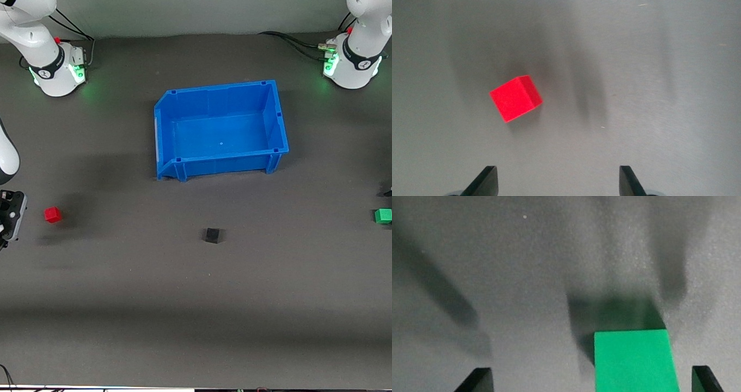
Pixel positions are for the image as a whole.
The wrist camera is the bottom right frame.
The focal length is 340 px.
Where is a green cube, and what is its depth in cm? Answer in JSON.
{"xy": [634, 378], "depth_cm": 14.4}
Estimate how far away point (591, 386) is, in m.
0.194
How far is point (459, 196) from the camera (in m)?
0.106
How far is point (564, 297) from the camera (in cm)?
14.1
